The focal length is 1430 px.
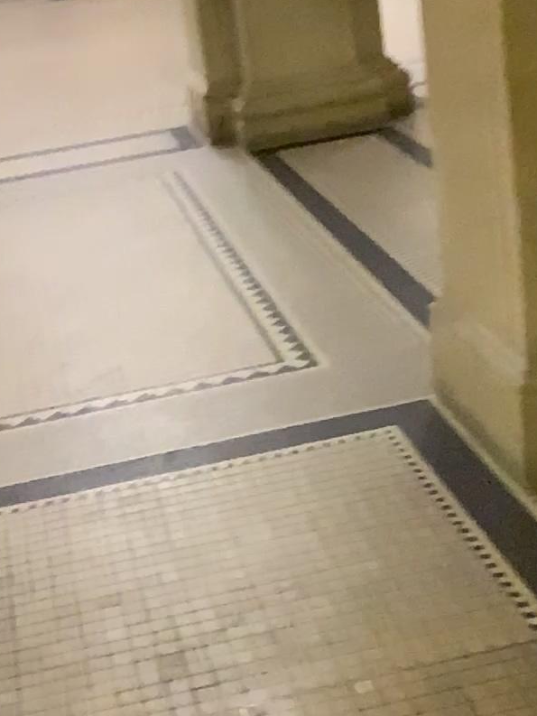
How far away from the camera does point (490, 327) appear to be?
322 cm

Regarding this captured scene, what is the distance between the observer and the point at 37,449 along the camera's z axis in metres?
3.64

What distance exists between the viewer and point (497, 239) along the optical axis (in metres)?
3.12

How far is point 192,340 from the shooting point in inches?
167

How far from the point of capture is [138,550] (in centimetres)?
306

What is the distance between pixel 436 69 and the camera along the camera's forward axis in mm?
3037

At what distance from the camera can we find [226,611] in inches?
109

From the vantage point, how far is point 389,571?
2854 millimetres

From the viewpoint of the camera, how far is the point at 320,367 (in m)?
3.92
